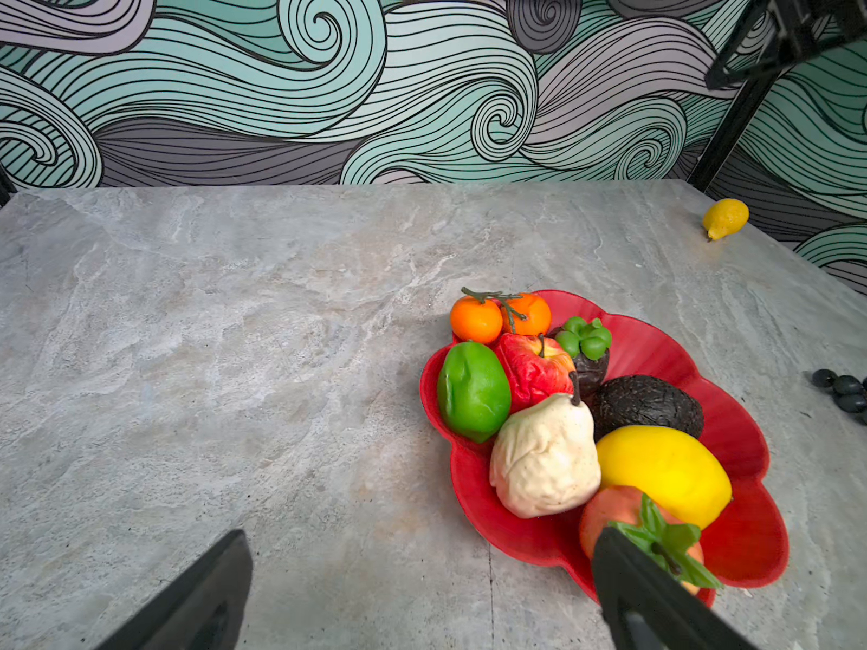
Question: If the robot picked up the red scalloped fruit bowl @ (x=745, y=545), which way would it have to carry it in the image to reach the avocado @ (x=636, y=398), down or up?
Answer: up

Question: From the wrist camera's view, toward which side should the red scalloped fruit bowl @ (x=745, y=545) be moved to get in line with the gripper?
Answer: left

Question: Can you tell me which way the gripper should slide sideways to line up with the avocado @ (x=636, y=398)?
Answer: right

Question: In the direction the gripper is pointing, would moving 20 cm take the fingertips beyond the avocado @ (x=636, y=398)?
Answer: yes

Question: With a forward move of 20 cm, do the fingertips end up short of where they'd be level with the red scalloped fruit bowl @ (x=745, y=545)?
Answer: no

